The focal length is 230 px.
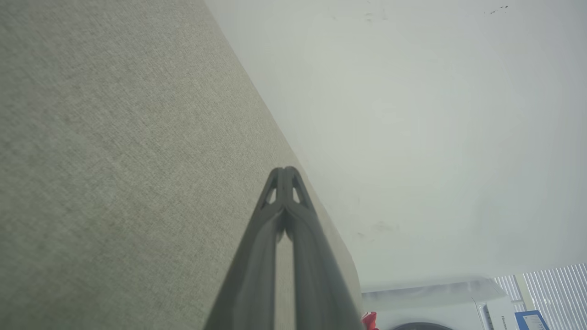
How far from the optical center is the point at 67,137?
0.422 feet

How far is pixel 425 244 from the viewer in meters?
0.888

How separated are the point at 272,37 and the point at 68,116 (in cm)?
49.5

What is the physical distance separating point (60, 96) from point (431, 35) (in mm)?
633

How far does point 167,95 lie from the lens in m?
0.207

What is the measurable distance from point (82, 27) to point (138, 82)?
0.050 metres

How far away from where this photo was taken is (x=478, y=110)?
57.8 centimetres

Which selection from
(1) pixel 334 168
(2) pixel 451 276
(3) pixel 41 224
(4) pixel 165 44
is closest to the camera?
(3) pixel 41 224

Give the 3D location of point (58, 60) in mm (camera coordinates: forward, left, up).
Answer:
(136, 148, 60)

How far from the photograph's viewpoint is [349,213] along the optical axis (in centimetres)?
84.3

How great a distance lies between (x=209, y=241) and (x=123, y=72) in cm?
15.5

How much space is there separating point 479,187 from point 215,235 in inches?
32.98

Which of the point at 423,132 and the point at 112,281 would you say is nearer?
the point at 112,281

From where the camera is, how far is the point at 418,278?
1.019 meters

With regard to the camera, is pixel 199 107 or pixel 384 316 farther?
pixel 384 316

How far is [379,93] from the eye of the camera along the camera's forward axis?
1.924 ft

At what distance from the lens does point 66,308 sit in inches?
4.24

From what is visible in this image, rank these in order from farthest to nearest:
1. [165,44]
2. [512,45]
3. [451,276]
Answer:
[451,276] > [512,45] > [165,44]

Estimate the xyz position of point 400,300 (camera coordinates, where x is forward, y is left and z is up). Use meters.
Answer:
(1.072, -0.531, -0.709)

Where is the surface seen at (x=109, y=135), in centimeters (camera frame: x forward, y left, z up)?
(15.1, 12.4, 1.4)

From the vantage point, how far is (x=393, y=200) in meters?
0.783

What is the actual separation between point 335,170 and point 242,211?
0.531 metres

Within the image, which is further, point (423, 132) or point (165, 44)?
point (423, 132)
